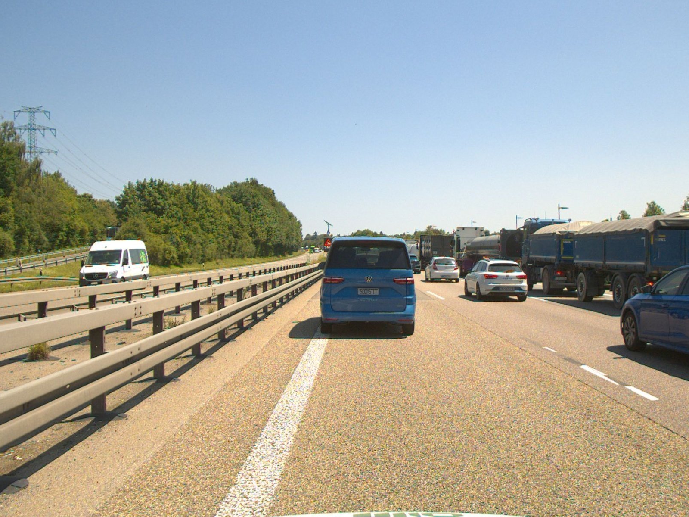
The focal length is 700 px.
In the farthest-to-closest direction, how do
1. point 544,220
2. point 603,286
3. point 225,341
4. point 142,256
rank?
point 142,256 > point 544,220 > point 603,286 > point 225,341

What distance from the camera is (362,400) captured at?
752 cm

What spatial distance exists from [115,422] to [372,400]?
2.61m

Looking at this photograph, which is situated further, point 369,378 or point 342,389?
point 369,378

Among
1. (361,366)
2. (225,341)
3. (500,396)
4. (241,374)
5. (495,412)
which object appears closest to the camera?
(495,412)

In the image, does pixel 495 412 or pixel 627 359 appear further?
pixel 627 359

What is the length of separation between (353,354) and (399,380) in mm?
2297

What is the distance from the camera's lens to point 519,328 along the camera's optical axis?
49.0ft

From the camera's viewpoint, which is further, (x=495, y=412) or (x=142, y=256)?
(x=142, y=256)

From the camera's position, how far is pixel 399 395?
776 cm

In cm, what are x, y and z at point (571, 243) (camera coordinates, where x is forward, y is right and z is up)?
(2781, 918, 59)

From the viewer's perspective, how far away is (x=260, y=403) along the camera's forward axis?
7271 mm

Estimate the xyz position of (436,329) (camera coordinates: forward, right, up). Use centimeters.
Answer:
(1471, 195, -144)

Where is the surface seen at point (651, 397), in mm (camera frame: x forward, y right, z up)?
(7619, 3412, -1467)

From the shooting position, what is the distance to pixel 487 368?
9.57 metres

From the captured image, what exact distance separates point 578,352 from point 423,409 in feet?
17.0

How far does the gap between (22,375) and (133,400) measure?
2696mm

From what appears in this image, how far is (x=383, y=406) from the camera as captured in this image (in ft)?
23.6

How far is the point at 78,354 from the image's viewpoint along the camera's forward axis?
37.0ft

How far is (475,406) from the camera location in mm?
7150

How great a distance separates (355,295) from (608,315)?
8.91 m

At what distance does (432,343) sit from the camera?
12.4m

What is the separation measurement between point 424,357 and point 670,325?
369 cm
